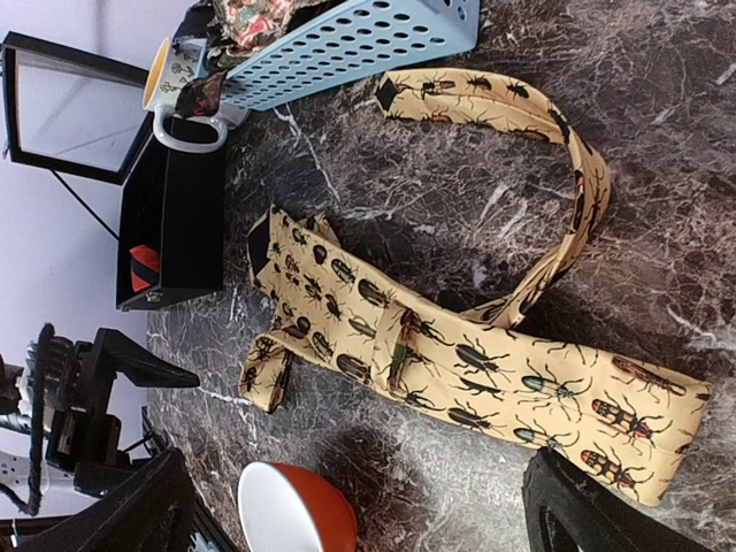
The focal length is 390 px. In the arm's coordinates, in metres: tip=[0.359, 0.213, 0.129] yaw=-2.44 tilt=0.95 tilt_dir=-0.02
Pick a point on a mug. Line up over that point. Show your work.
Mug: at (173, 69)
Where the gripper would land: (521, 406)
Error right in the image ≈ -0.281 m
Error up in the image ≈ 0.293 m
Image right, in the arm's axes = (cos(yaw), sin(yaw)) = (cos(-2.44), sin(-2.44)) = (-0.764, -0.645)
Image up, in the arm's axes = (-sin(yaw), cos(yaw)) = (0.645, -0.764)
Move = error right × image right + error up × image up = -0.281 × (-0.764, -0.645) + 0.293 × (0.645, -0.764) = (0.404, -0.043) m
Goal = tip + move = (0.359, 0.213) + (0.404, -0.043) = (0.763, 0.170) m
Length of the move = √(0.404² + (-0.043)²) = 0.406 m
Lined up to begin with (within 0.02 m)? 0.406 ≥ 0.02, so no
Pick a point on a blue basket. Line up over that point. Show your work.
Blue basket: at (361, 39)
Where the gripper would land: (521, 406)
Error right in the image ≈ -0.066 m
Error up in the image ≈ 0.209 m
Image right, in the arm's axes = (cos(yaw), sin(yaw)) = (cos(-2.44), sin(-2.44)) = (-0.764, -0.645)
Image up, in the arm's axes = (-sin(yaw), cos(yaw)) = (0.645, -0.764)
Move = error right × image right + error up × image up = -0.066 × (-0.764, -0.645) + 0.209 × (0.645, -0.764) = (0.185, -0.117) m
Goal = tip + move = (0.359, 0.213) + (0.185, -0.117) = (0.544, 0.096) m
Length of the move = √(0.185² + (-0.117)²) = 0.219 m
Lined up to begin with (within 0.02 m)? 0.219 ≥ 0.02, so no
